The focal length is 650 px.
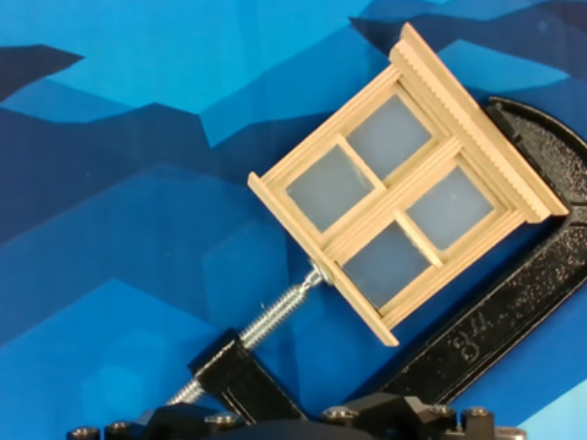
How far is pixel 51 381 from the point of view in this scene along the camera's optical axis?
44.0 centimetres

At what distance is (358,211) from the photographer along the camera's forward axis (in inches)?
17.20

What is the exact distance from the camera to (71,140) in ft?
1.45

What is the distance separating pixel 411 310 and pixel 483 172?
0.341ft

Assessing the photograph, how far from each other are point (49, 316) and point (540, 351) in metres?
0.34

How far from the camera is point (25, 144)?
1.442 feet

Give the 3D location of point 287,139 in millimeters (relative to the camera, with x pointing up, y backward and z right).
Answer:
(55, -445, -4)

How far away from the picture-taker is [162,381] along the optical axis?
44.2cm

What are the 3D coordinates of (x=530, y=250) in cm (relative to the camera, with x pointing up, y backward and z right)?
(-2.1, -44.2, 16.0)

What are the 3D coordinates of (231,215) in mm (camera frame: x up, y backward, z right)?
(3, -444, -42)

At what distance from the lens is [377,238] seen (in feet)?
1.45

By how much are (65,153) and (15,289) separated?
0.10 metres

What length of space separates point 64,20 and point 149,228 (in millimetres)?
150

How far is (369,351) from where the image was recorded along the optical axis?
0.45m

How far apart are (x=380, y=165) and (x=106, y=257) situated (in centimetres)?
19.6

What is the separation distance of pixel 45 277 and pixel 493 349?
1.003ft

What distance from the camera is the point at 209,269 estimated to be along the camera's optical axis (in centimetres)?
44.3

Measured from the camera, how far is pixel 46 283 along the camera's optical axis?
0.44 meters
